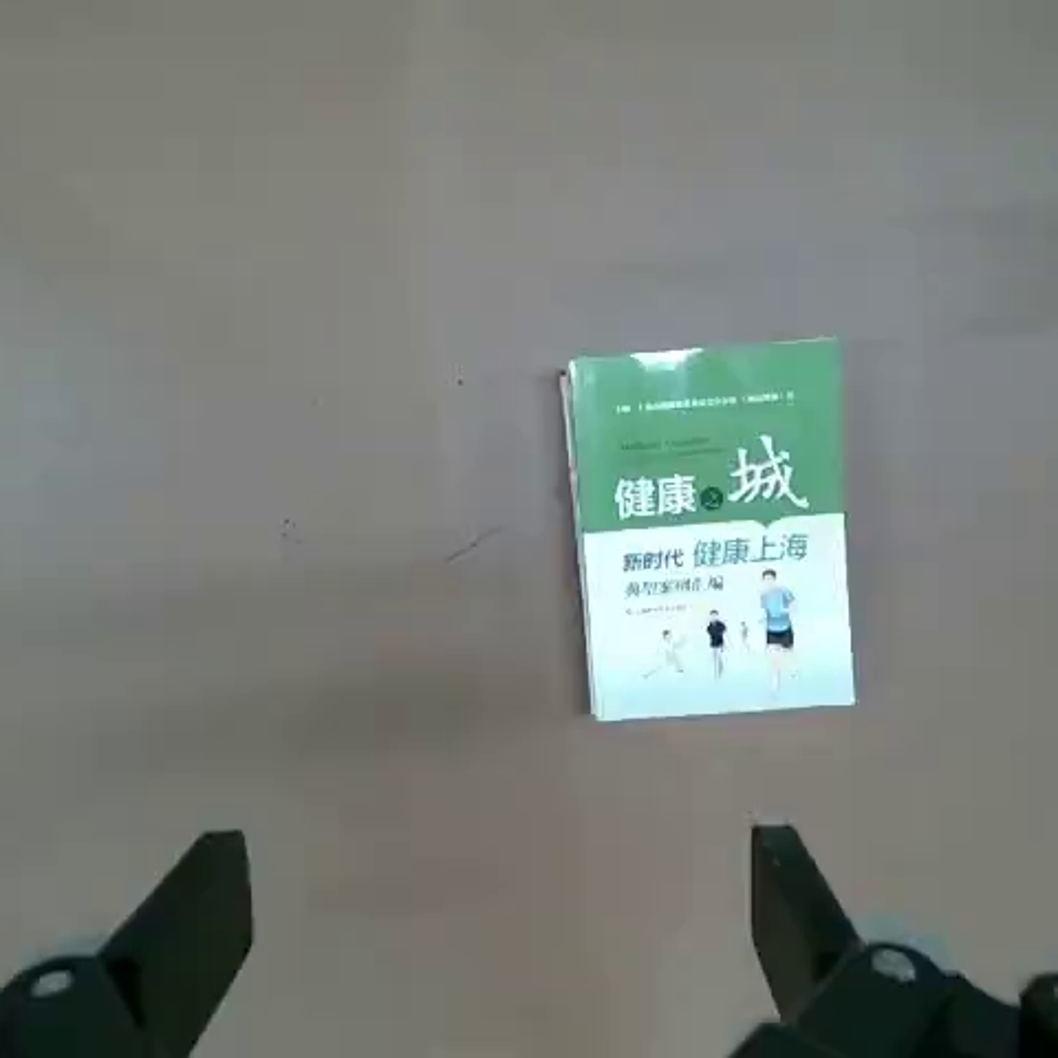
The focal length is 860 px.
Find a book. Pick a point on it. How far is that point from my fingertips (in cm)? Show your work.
Where the fingertips would meet: at (507, 832), depth ≈ 15.6 cm
Book: at (706, 457), depth ≈ 55.4 cm
Ahead = object depth − fingertip depth = 55.4 − 15.6 = 39.8 cm
Right of the fingertips ≈ 10.7 cm
Down from the fingertips ≈ -10.4 cm
Distance = √(ahead² + right² + down²) = √(39.8² + 10.7² + (-10.4)²) = 42.5 cm
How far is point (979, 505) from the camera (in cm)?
60.1
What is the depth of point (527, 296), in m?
0.586
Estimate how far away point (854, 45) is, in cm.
57.3
